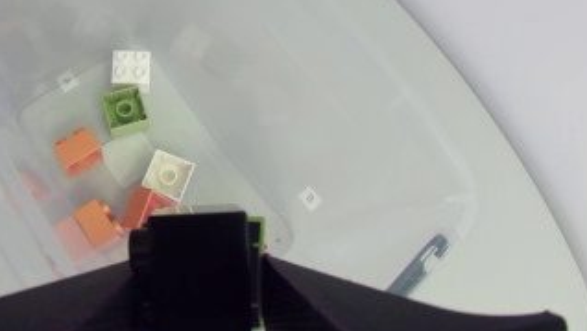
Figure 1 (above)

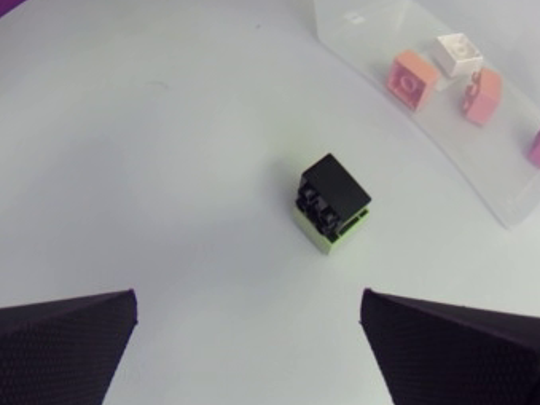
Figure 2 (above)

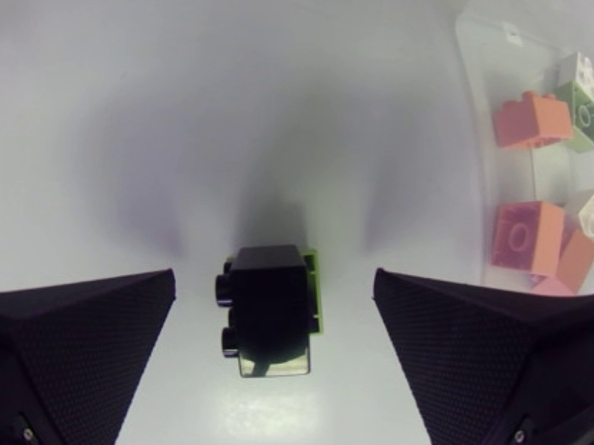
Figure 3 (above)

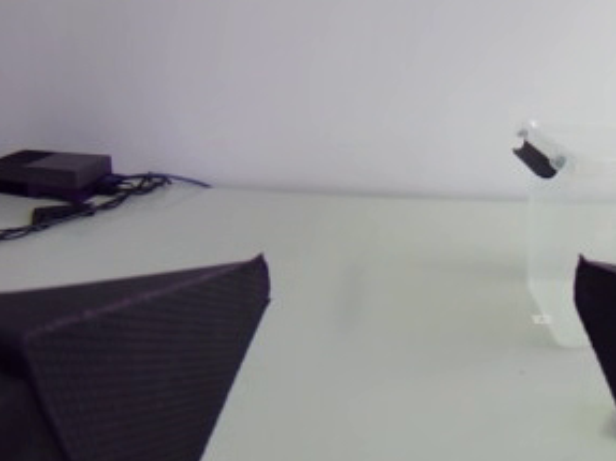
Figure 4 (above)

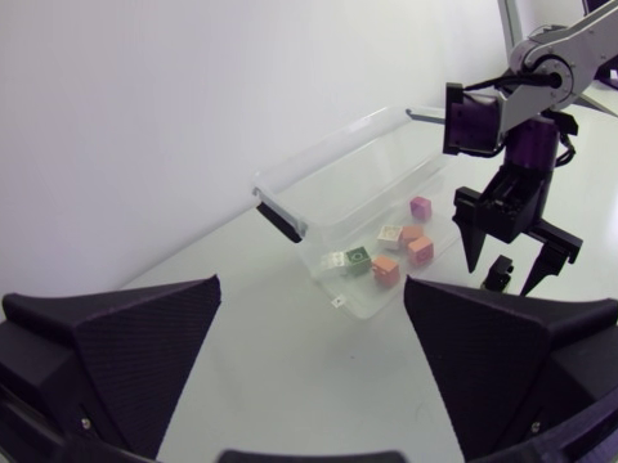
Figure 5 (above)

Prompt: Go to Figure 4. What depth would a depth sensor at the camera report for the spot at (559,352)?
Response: 37.6 centimetres.

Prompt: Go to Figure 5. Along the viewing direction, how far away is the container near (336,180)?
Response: 42.8 centimetres.

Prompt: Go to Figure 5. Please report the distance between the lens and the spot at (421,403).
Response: 24.9 centimetres.

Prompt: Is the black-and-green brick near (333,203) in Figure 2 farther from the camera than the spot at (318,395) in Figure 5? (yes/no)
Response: No.

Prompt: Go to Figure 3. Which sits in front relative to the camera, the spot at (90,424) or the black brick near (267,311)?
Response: The spot at (90,424).

